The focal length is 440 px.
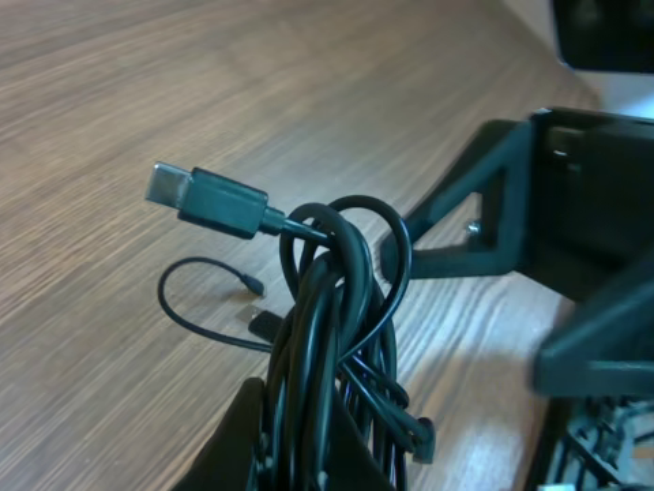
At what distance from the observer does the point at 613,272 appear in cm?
16.6

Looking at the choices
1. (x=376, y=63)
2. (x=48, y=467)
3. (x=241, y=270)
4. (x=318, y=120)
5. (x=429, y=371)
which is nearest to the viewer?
(x=48, y=467)

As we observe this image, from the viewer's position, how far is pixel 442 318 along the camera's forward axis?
15.67 inches

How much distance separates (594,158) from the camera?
0.159 m

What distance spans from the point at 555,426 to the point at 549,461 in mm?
34

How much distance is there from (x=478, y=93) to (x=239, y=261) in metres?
0.437

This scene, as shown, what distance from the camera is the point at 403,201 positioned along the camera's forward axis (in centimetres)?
44.1

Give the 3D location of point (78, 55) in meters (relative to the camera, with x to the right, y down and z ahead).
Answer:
(-0.197, -0.151, 0.334)

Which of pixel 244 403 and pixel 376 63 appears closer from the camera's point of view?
pixel 244 403

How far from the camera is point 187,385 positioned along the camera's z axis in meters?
0.271

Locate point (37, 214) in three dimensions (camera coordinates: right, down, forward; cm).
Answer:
(-18.7, -2.0, 26.9)

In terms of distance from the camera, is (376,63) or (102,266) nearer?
(102,266)

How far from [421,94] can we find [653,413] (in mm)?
407

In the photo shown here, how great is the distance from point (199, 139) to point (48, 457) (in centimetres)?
24.4

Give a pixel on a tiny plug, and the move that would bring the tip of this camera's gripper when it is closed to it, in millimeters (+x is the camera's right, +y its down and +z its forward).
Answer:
[252,285], offset (-46, -5, 226)

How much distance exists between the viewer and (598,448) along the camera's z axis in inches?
15.11

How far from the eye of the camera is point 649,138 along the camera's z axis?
0.474 ft

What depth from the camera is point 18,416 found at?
0.728 ft

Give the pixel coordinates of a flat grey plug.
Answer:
(211, 199)
